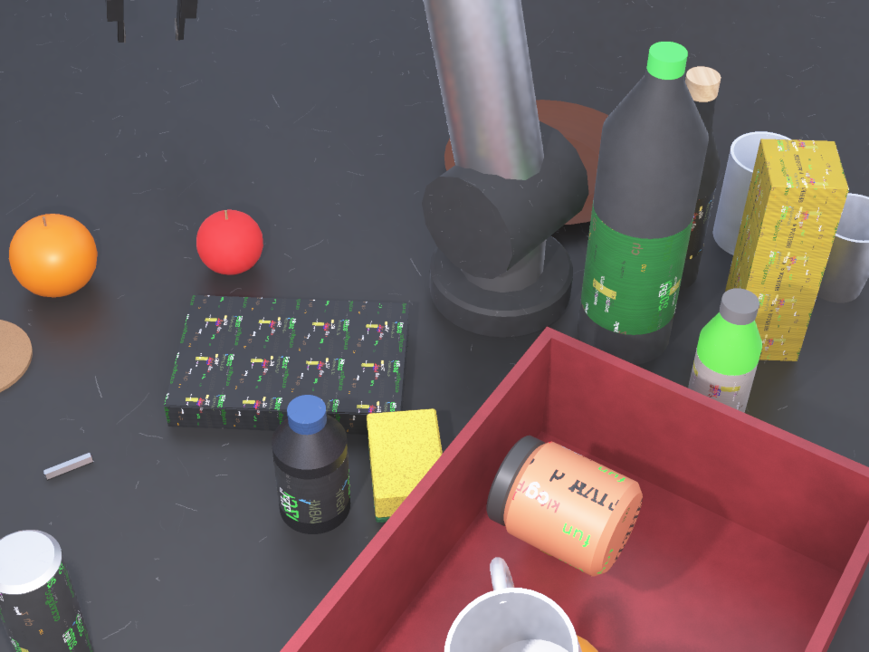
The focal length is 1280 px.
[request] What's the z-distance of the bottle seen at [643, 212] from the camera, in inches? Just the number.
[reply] 42.1
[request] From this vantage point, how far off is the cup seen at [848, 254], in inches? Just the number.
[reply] 47.5
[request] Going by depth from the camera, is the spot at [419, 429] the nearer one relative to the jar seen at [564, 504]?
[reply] Nope.
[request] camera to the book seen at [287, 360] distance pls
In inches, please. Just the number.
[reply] 45.6
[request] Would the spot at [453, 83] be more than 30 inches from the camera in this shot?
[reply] Yep.
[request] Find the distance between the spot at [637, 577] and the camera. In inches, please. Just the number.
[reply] 40.4
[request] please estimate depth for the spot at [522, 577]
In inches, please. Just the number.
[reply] 40.4
